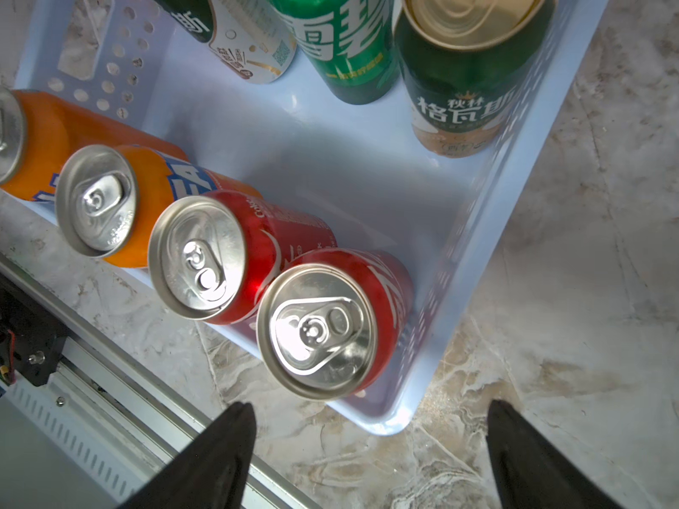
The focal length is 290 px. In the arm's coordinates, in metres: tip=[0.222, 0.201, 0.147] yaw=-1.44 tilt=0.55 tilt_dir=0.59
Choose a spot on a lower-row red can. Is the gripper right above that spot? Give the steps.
Lower-row red can: pixel (335, 304)
Going straight down, the gripper lands at: (404, 353)
Error right in the image: about -0.021 m
Error up in the image: about 0.031 m
Image right, in the arm's axes = (cos(yaw), sin(yaw)) = (cos(-1.44), sin(-1.44)) = (0.130, -0.991)
Image up, in the arm's axes = (-sin(yaw), cos(yaw)) = (0.991, 0.130)
Move = error right * image right + error up * image up = -0.021 * (0.130, -0.991) + 0.031 * (0.991, 0.130) = (0.028, 0.025) m
New position = tip + move = (0.222, 0.201) + (0.028, 0.025) = (0.250, 0.226) m
Distance to move = sqrt(0.028^2 + 0.025^2) = 0.038 m
Lined up (within 0.02 m)? 0.038 >= 0.02, so no
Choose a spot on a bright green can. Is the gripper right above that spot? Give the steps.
Bright green can: pixel (341, 30)
Going straight down, the gripper lands at: (404, 353)
Error right in the image: about -0.029 m
Error up in the image: about 0.159 m
Image right, in the arm's axes = (cos(yaw), sin(yaw)) = (cos(-1.44), sin(-1.44)) = (0.130, -0.991)
Image up, in the arm's axes = (-sin(yaw), cos(yaw)) = (0.991, 0.130)
Move = error right * image right + error up * image up = -0.029 * (0.130, -0.991) + 0.159 * (0.991, 0.130) = (0.154, 0.049) m
New position = tip + move = (0.222, 0.201) + (0.154, 0.049) = (0.376, 0.250) m
Distance to move = sqrt(0.154^2 + 0.049^2) = 0.162 m
Lined up (within 0.02 m)? 0.162 >= 0.02, so no
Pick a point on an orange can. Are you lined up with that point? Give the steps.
Orange can: pixel (118, 186)
Going straight down, the gripper lands at: (404, 353)
Error right in the image: about -0.136 m
Error up in the image: about 0.082 m
Image right, in the arm's axes = (cos(yaw), sin(yaw)) = (cos(-1.44), sin(-1.44)) = (0.130, -0.991)
Image up, in the arm's axes = (-sin(yaw), cos(yaw)) = (0.991, 0.130)
Move = error right * image right + error up * image up = -0.136 * (0.130, -0.991) + 0.082 * (0.991, 0.130) = (0.064, 0.145) m
New position = tip + move = (0.222, 0.201) + (0.064, 0.145) = (0.286, 0.346) m
Distance to move = sqrt(0.064^2 + 0.145^2) = 0.158 m
Lined up (within 0.02 m)? 0.158 >= 0.02, so no
